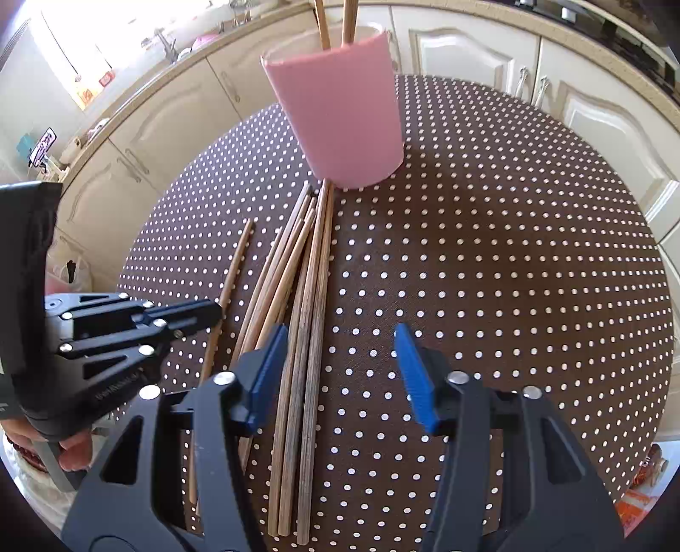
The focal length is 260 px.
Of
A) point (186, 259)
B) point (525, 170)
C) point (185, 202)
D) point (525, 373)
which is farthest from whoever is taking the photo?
point (185, 202)

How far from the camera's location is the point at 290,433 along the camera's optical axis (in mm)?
126

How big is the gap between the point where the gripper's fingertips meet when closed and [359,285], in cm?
4.0

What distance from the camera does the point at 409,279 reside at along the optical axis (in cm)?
15.5

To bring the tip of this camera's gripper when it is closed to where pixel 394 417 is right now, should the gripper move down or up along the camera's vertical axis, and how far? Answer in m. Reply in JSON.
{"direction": "down", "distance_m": 0.047}

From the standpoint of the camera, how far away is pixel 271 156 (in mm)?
246

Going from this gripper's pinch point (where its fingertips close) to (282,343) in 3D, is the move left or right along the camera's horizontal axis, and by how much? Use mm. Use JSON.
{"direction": "left", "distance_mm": 26}

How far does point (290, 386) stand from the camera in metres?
0.140

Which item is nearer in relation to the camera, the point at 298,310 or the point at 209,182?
the point at 298,310

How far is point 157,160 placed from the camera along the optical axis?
0.717m

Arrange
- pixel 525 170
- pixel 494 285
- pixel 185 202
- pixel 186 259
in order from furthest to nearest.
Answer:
pixel 185 202, pixel 186 259, pixel 525 170, pixel 494 285

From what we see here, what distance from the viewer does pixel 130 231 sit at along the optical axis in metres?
0.805

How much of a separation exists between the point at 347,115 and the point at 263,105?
90.8 centimetres

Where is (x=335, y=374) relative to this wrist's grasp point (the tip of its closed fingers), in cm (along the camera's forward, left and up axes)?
(1.1, 0.4, -2.7)

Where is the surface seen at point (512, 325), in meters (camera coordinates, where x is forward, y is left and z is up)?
(0.126, -0.100, -0.037)

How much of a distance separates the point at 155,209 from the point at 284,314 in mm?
249

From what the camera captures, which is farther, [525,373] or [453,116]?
[453,116]

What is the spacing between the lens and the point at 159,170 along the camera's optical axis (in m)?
0.745

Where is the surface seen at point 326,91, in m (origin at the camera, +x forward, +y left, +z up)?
(0.124, 0.008, 0.096)

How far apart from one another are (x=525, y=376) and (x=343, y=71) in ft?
0.645

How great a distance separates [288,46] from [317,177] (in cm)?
11.0

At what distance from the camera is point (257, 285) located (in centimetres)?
17.4

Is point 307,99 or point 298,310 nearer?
point 307,99

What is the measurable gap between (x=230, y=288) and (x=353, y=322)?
3.77 inches

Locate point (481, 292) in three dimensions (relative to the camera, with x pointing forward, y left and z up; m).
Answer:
(0.141, -0.084, -0.018)

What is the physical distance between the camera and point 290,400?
137 millimetres

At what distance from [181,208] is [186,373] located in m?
0.182
